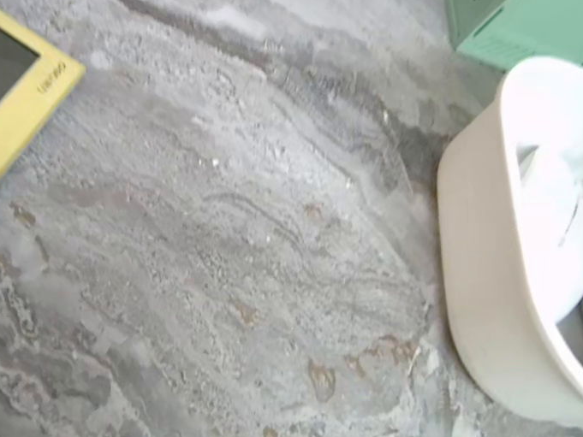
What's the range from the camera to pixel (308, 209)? From where the picture was taken, pixel (308, 209) is about 27.9 cm away.
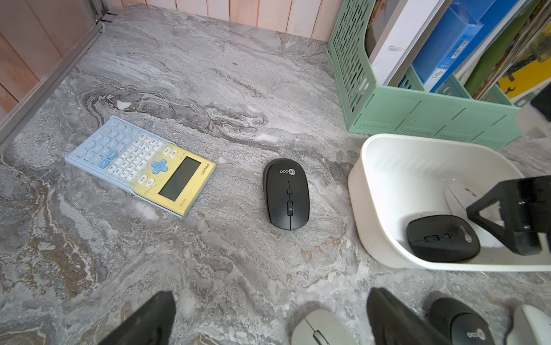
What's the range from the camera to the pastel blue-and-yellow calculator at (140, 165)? From where the picture was taken, the pastel blue-and-yellow calculator at (140, 165) is about 25.4 cm away.
